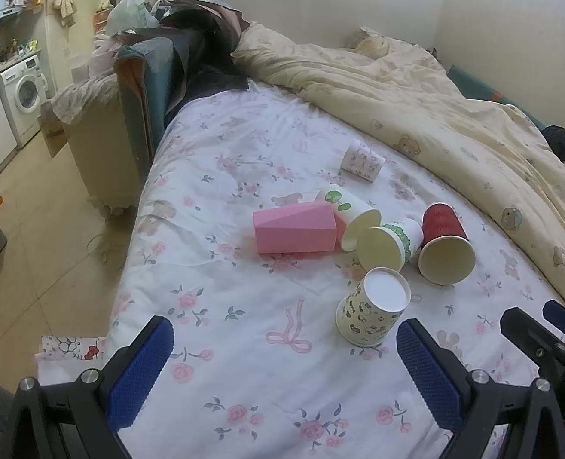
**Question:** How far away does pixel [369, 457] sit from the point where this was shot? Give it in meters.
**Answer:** 0.17 m or so.

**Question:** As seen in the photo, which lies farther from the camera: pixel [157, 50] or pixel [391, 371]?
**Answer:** It would be pixel [157, 50].

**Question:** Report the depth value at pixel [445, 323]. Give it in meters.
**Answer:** Its depth is about 0.29 m.

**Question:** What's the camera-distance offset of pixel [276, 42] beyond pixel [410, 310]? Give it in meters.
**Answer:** About 0.66 m.

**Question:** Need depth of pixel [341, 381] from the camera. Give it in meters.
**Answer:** The depth is 0.23 m.

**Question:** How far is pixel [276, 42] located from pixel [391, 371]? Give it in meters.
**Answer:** Just about 1.23 m.

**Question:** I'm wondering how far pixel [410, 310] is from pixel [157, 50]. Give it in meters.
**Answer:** approx 0.63 m

